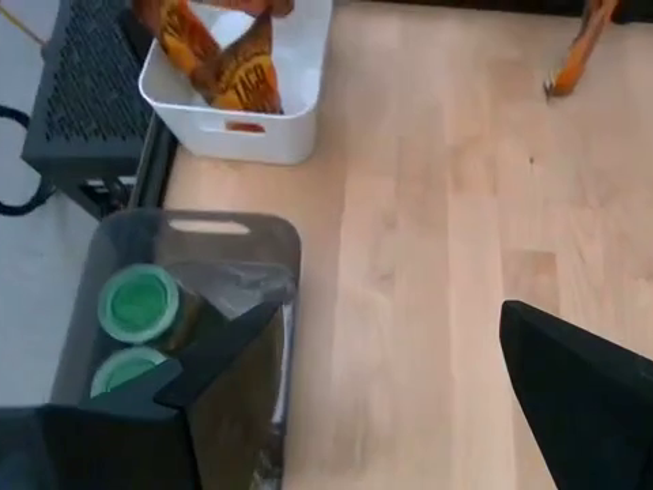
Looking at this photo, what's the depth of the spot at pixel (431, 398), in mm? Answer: 332 mm
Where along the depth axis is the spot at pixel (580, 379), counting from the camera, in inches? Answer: 2.8 in
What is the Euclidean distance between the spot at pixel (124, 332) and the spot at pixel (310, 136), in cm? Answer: 21.8 cm
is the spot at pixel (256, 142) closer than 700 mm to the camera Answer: yes
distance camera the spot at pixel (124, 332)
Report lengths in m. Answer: 0.243 m
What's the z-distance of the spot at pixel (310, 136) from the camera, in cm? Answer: 38.0 cm
